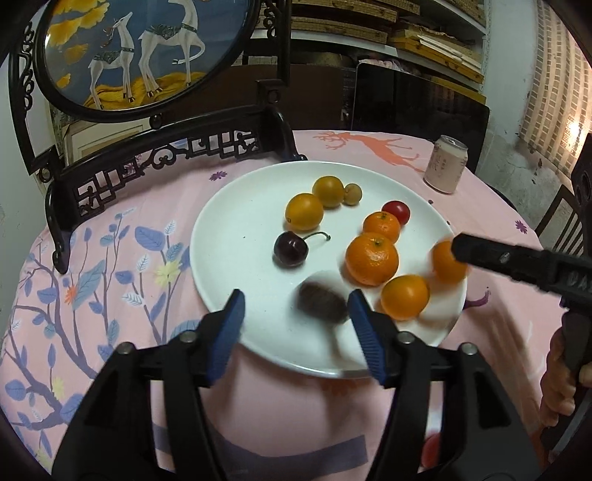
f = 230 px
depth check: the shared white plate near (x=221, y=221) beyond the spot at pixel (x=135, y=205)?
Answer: no
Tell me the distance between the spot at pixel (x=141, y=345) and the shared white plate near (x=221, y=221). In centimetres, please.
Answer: about 14 centimetres
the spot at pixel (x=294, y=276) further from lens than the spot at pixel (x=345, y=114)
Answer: no
